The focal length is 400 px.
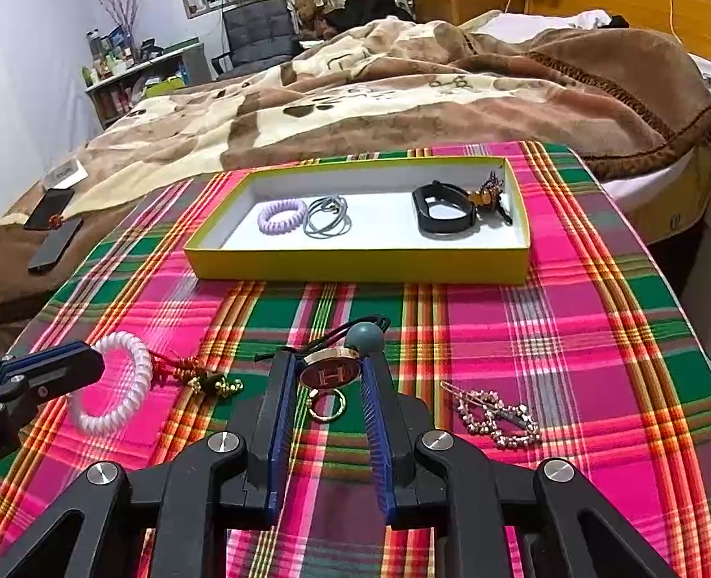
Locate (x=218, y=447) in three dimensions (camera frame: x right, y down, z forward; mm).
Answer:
(-27, 32, 72)

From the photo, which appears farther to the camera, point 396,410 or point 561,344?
point 561,344

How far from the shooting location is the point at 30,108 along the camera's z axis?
140.1cm

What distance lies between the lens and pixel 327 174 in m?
0.41

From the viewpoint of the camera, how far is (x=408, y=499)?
0.214 feet

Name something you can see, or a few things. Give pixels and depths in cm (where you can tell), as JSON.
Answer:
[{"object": "plaid cloth", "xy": [556, 323], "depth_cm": 23.9}, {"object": "beaded hair clip", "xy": [497, 417], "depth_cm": 20.0}, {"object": "gold ring", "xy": [327, 404]}]

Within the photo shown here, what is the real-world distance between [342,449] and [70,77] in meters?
2.67

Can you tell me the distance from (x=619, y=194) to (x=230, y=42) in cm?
251.7

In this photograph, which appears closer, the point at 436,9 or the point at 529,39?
the point at 529,39

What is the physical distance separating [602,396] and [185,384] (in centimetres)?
26.6

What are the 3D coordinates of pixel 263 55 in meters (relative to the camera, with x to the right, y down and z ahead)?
(-0.555, -1.454, 2.139)

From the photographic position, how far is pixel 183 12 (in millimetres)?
2058

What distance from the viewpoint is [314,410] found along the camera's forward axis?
8.83 inches

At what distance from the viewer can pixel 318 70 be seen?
1.20 m

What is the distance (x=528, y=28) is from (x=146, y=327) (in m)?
1.63

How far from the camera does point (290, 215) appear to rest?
1.303 ft

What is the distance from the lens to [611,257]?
0.27 m

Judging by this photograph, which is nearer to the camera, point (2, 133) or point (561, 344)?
point (561, 344)
